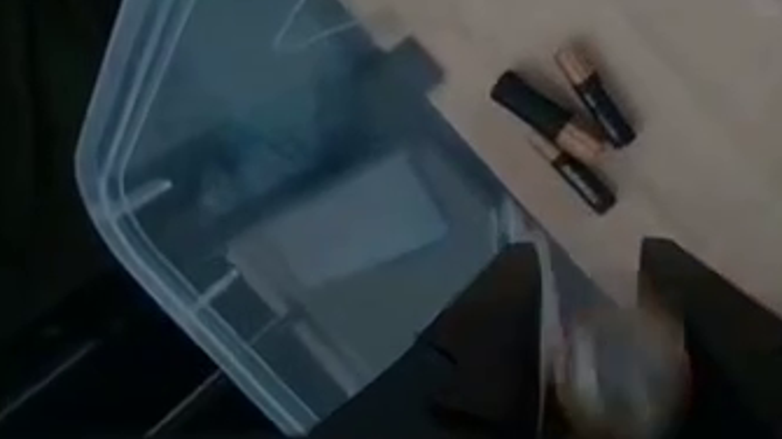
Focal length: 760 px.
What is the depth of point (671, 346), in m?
0.080
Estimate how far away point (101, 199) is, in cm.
20.6
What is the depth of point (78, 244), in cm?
56.3
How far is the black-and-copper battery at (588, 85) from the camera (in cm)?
28.0
